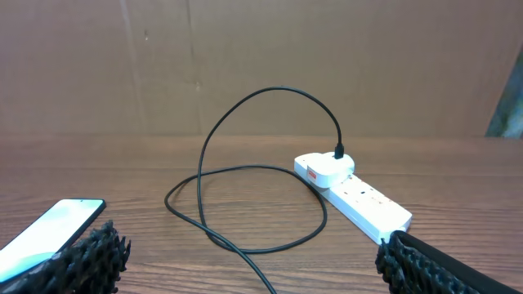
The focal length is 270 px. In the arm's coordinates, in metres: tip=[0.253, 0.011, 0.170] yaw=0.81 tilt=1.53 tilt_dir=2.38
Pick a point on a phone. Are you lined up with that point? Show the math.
Phone: pixel (59, 227)
Going straight down, the gripper lands: below the picture
Gap right in the picture ≈ -0.274 m
Gap up in the picture ≈ 0.195 m
Picture right, in the arm's axes = (cos(yaw), sin(yaw)) = (cos(0.81), sin(0.81)) = (0.689, 0.724)
Picture up, in the arm's axes = (-sin(yaw), cos(yaw)) = (-0.724, 0.689)
Move = gap right × picture right + gap up × picture up = -0.274 × (0.689, 0.724) + 0.195 × (-0.724, 0.689) = (-0.330, -0.064) m
Goal = tip + move = (0.253, 0.011) + (-0.330, -0.064) = (-0.077, -0.053) m
Length of the move = √((-0.330)² + (-0.064)²) = 0.336 m
Lined up (within 0.02 m)? 0.336 ≥ 0.02, so no
